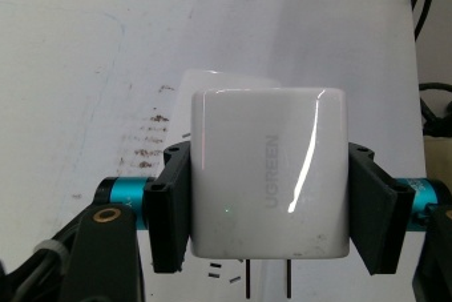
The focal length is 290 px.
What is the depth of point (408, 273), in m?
0.218
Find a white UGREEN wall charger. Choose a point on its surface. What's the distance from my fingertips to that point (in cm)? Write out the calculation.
Where the fingertips would meet: pixel (264, 178), depth ≈ 11.4 cm
White UGREEN wall charger: pixel (269, 132), depth ≈ 8.9 cm
Ahead = object depth − fingertip depth = 8.9 − 11.4 = -2.5 cm
Right of the fingertips ≈ 0.0 cm
Down from the fingertips ≈ -1.6 cm
Total distance = √(ahead² + right² + down²) = √((-2.5)² + 0.0² + (-1.6)²) = 3.0 cm
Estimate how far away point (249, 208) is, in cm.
8.8
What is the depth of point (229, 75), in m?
0.283
